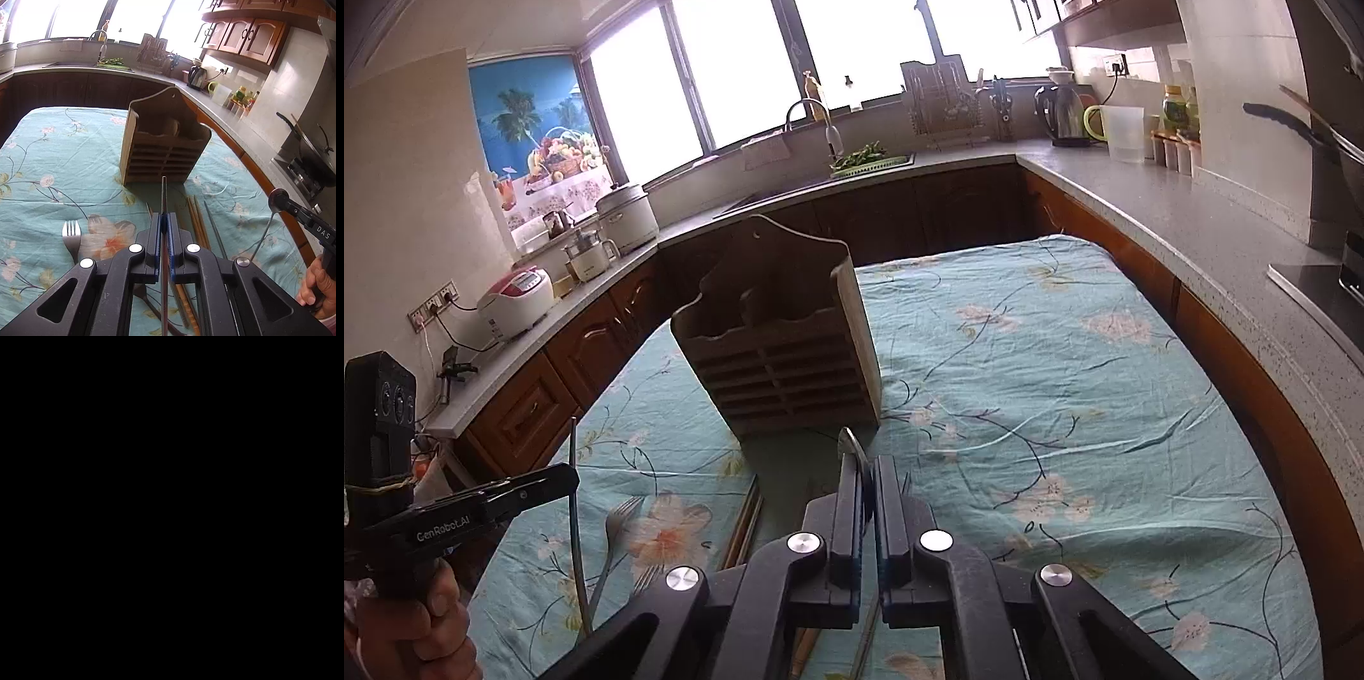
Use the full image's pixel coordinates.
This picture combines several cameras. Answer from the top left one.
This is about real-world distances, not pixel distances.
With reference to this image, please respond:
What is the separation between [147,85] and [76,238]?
3.467 ft

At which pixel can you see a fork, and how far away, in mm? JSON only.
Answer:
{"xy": [71, 232], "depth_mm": 211}

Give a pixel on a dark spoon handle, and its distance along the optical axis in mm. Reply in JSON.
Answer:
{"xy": [151, 307], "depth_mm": 163}

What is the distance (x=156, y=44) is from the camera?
1.23 metres

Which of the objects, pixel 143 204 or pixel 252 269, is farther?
pixel 143 204

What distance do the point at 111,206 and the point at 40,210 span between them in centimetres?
13.2

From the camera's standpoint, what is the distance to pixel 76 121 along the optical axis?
448mm

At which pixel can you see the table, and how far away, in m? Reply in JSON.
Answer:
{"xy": [45, 167], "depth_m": 0.282}

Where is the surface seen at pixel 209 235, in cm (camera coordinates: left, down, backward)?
(-7.9, 12.7, -28.9)

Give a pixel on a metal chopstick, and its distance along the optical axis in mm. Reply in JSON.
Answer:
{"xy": [216, 230], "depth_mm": 303}

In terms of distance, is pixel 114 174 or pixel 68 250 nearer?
pixel 68 250

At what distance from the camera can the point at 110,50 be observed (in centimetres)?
119.7

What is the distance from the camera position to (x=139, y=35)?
1.24m

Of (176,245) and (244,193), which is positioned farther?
(244,193)

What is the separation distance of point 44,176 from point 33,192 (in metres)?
0.05

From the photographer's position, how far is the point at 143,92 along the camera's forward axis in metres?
1.05

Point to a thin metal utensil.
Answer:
(163, 191)

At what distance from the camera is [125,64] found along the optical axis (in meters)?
1.30

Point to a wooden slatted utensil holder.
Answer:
[161,144]

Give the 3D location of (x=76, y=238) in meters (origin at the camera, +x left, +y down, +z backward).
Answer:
(0.138, 0.107, -0.207)

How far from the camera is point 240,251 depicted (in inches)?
10.82

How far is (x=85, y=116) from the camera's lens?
0.49m

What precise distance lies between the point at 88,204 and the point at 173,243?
0.759 ft
